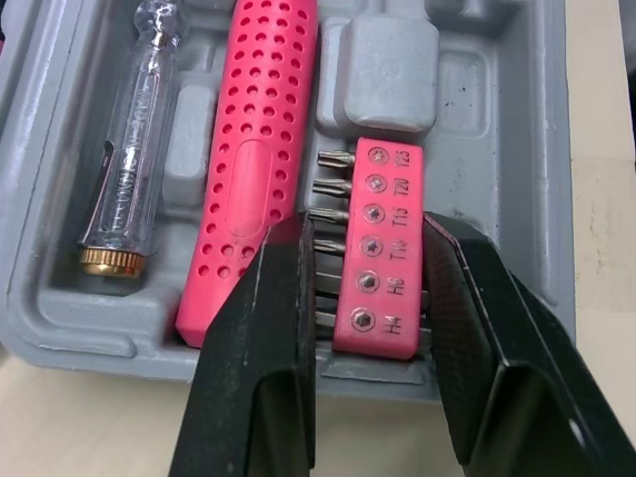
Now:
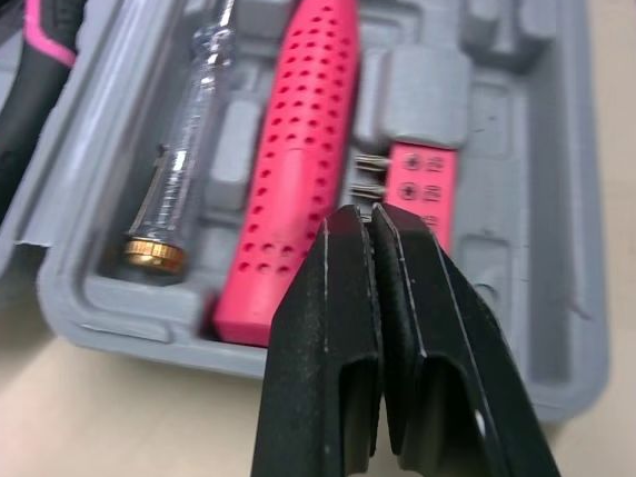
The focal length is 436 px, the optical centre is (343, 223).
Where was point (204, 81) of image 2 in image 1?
[148, 67]
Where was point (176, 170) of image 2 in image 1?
[127, 169]
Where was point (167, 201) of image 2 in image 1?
[119, 204]
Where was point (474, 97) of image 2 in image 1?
[442, 70]
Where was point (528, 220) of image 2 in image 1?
[499, 200]
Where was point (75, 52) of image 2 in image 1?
[0, 38]
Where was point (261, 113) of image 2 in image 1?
[215, 99]
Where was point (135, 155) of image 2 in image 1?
[79, 155]
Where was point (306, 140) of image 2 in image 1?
[262, 130]
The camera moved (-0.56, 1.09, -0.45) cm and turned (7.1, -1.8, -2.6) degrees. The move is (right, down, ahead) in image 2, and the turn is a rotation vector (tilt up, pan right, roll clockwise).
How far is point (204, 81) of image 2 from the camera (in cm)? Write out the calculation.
In image 1: (148, 67)
Lens distortion: small
Without the rotation = (148, 67) rotated by (-7.1, 1.8, 2.6) degrees = (177, 119)
Parallax in y = 119 - 81 = 38 px
Pixels from centre = 119 - 223 = -104 px
Depth = (focal length * move down - pixels from centre * move ahead) / parallax = (436 * 1.09 - (-104) * (-0.45)) / 38 = (475.24 - 46.8) / 38 = 428.44 / 38 = 11.3 cm
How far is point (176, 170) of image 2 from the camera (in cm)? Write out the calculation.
In image 1: (127, 169)
Lens distortion: small
Without the rotation = (127, 169) rotated by (-7.1, 1.8, 2.6) degrees = (147, 214)
Parallax in y = 214 - 170 = 44 px
Pixels from centre = 214 - 223 = -9 px
Depth = (focal length * move down - pixels from centre * move ahead) / parallax = (436 * 1.09 - (-9) * (-0.45)) / 44 = (475.24 - 4.05) / 44 = 471.19 / 44 = 10.7 cm
